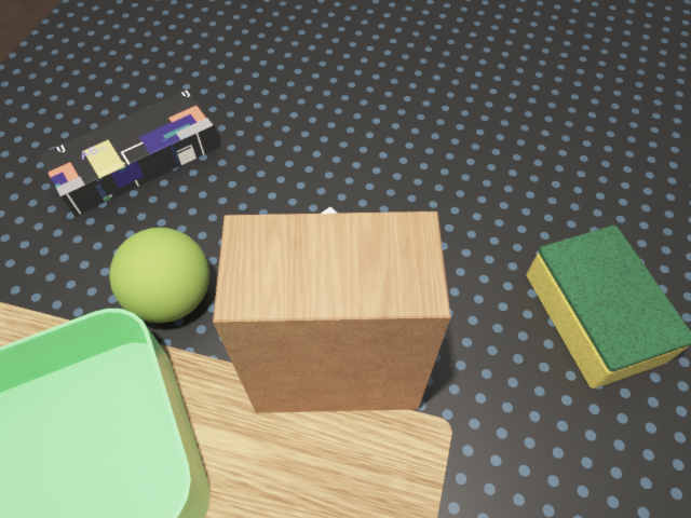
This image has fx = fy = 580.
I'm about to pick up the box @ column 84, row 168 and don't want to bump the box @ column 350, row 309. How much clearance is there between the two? 17 centimetres
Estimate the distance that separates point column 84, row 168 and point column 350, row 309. 29 centimetres
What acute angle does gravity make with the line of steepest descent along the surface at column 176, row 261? 54 deg
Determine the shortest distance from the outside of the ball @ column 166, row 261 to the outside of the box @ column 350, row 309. 4 centimetres
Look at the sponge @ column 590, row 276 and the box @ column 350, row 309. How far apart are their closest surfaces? 10 centimetres
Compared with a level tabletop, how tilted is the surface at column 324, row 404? 90 deg
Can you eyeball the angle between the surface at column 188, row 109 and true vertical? 90 deg
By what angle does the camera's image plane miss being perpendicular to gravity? 31 deg
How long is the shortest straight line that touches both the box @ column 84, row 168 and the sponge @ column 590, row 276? 27 centimetres
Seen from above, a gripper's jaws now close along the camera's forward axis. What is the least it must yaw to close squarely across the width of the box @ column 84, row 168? 34 deg
